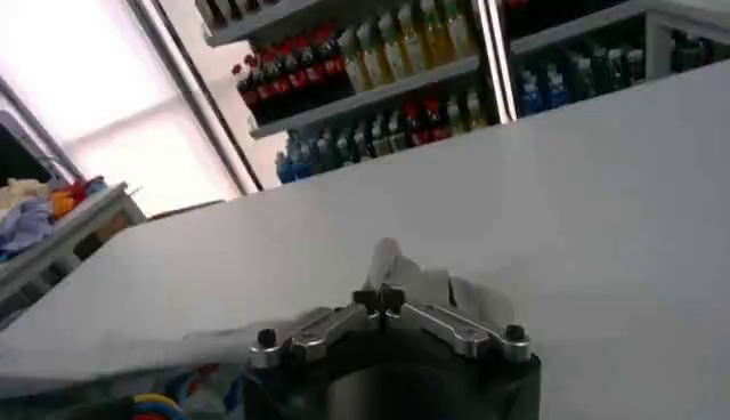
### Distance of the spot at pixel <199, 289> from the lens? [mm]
487

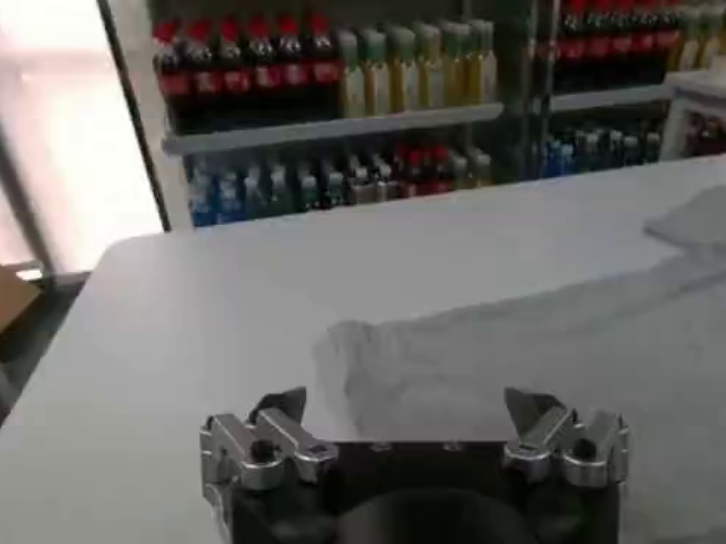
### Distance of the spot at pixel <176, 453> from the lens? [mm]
274

